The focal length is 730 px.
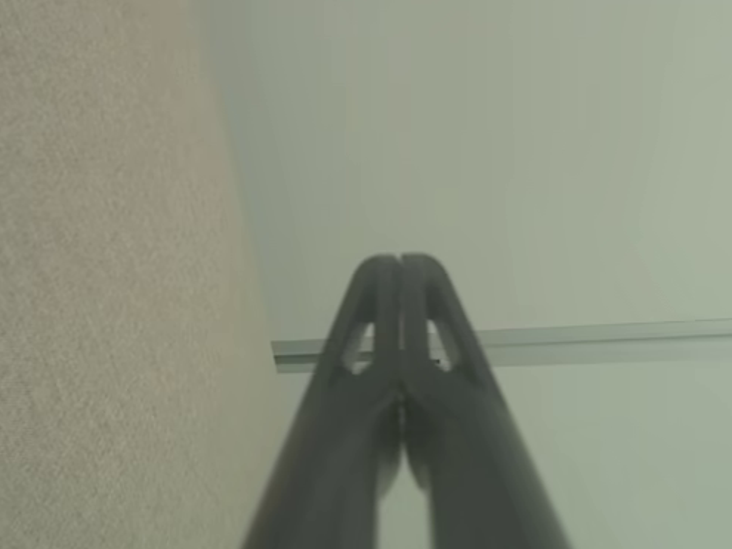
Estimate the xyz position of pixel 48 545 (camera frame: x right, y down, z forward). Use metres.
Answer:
(-0.105, 0.089, 0.259)

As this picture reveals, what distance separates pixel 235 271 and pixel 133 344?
0.491ft

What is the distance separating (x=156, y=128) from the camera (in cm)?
33.6

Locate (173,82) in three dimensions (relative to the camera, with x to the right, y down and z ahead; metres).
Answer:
(-0.097, -0.095, 0.360)

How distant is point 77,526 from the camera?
0.276 meters

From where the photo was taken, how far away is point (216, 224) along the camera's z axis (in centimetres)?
42.5

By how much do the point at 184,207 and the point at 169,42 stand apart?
0.271 feet

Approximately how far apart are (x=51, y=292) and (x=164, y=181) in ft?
0.350

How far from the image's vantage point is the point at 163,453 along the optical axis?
0.344 metres

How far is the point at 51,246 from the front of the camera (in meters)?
0.252

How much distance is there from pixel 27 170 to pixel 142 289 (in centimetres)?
9.6

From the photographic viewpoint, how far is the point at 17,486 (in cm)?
24.1

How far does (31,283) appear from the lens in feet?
0.796

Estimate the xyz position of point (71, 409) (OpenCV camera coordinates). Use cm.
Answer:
(-10.3, 4.7, 26.9)

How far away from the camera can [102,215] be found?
286 mm

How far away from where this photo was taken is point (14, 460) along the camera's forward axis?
0.238m
